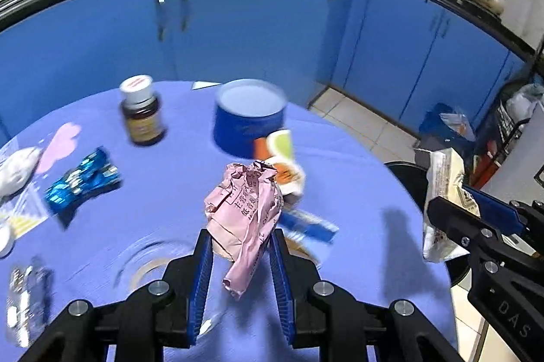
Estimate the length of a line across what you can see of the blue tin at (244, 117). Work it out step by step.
Physical size ≈ 6.6 cm
Opposite edges: (215, 113), (283, 123)
Size in pixels = √((283 − 215)² + (123 − 113)²) = 69 px
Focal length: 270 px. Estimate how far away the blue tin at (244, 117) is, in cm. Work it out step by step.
Depth = focal length × physical size ÷ size in pixels = 270 × 6.6 ÷ 69 = 25.8 cm
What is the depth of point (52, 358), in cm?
4.3
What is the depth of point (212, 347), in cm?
15.7
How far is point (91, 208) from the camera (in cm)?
22.2
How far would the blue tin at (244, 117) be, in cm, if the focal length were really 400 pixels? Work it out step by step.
Depth = focal length × physical size ÷ size in pixels = 400 × 6.6 ÷ 69 = 38.3 cm
